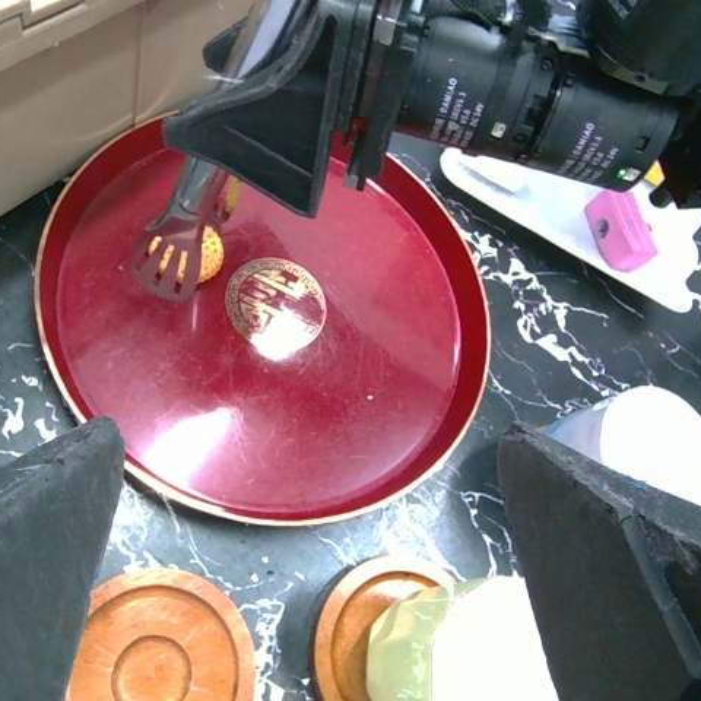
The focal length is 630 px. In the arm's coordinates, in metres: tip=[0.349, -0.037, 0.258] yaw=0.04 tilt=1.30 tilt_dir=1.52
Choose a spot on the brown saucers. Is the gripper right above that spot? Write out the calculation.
Brown saucers: at (156, 650)
Spot straight below the gripper: (184, 546)
Error right in the picture ≈ -0.011 m
Error up in the picture ≈ -0.055 m
Picture right, in the arm's axes = (cos(yaw), sin(yaw)) = (cos(0.04), sin(0.04)) = (0.999, 0.040)
Picture up, in the arm's axes = (-sin(yaw), cos(yaw)) = (-0.040, 0.999)
Move = error right × picture right + error up × picture up = -0.011 × (0.999, 0.040) + (-0.055) × (-0.040, 0.999) = (-0.009, -0.055) m
Target = tip + move = (0.349, -0.037) + (-0.009, -0.055) = (0.340, -0.092) m
Length of the move = √((-0.009)² + (-0.055)²) = 0.056 m
Lined up (within 0.02 m)? 0.056 ≥ 0.02, so no
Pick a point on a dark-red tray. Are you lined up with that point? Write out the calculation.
Dark-red tray: at (295, 424)
Spot straight below the gripper: (184, 546)
Error right in the picture ≈ 0.063 m
Error up in the picture ≈ 0.078 m
Picture right, in the arm's axes = (cos(yaw), sin(yaw)) = (cos(0.04), sin(0.04)) = (0.999, 0.040)
Picture up, in the arm's axes = (-sin(yaw), cos(yaw)) = (-0.040, 0.999)
Move = error right × picture right + error up × picture up = 0.063 × (0.999, 0.040) + 0.078 × (-0.040, 0.999) = (0.060, 0.080) m
Target = tip + move = (0.349, -0.037) + (0.060, 0.080) = (0.409, 0.043) m
Length of the move = √(0.060² + 0.080²) = 0.100 m
Lined up (within 0.02 m)? 0.100 ≥ 0.02, so no
